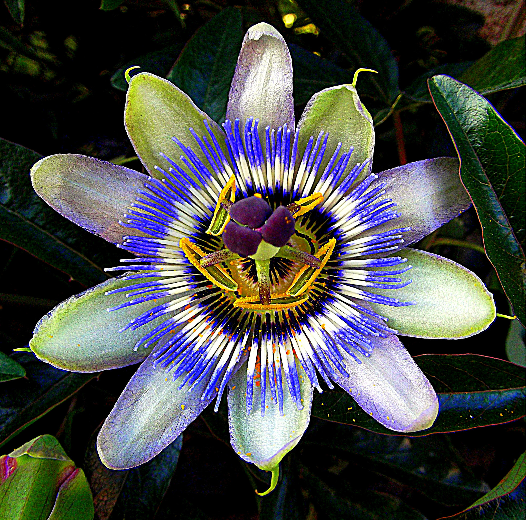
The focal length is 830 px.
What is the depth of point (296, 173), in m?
0.159
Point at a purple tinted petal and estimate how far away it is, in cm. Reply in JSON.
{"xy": [148, 416], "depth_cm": 14.6}
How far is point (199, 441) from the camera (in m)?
0.194
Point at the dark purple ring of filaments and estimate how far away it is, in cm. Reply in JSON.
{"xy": [213, 313], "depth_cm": 16.3}
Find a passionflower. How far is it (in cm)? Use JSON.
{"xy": [257, 263], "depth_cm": 15.8}
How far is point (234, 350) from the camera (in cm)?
15.8
